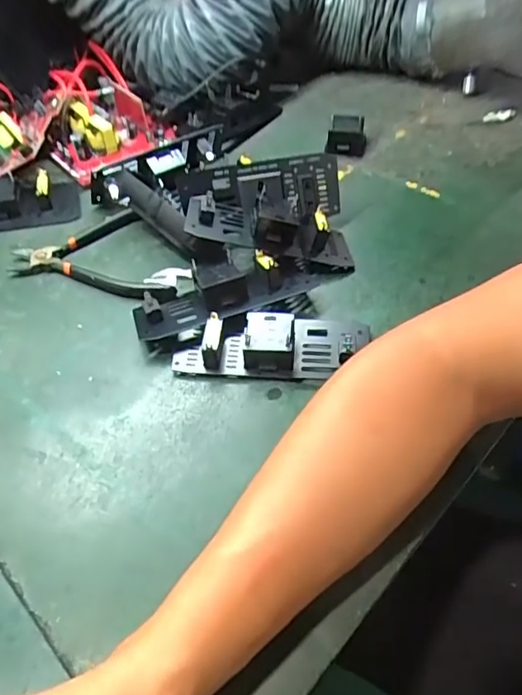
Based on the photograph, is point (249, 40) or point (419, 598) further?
point (249, 40)

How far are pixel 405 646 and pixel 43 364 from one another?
1.126 ft

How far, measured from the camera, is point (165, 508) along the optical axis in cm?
33.2

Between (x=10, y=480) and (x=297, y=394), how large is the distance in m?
0.19

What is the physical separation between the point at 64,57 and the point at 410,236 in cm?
46.0

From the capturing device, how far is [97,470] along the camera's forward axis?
1.140 ft

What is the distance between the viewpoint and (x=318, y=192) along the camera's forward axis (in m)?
0.49

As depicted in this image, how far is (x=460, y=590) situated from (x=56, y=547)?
0.30 m

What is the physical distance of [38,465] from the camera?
1.146 feet

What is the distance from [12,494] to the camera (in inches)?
13.25

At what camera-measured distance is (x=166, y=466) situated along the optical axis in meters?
0.35

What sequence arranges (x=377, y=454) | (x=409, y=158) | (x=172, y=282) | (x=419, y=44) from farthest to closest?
(x=419, y=44) > (x=409, y=158) > (x=172, y=282) > (x=377, y=454)

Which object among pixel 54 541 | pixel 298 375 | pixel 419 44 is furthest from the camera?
pixel 419 44

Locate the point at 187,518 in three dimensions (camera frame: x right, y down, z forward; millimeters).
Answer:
(-44, 103, 329)

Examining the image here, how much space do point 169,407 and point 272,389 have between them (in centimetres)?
7.2

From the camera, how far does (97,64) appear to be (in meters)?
0.64

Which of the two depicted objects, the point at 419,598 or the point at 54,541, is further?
the point at 419,598

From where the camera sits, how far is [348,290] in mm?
450

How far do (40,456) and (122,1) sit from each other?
18.76 inches

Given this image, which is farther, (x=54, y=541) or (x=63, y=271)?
(x=63, y=271)

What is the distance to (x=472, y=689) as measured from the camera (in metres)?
0.40

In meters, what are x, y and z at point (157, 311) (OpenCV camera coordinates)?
(-0.078, -0.027, 0.414)

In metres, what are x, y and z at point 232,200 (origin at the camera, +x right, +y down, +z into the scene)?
(-0.024, -0.125, 0.469)
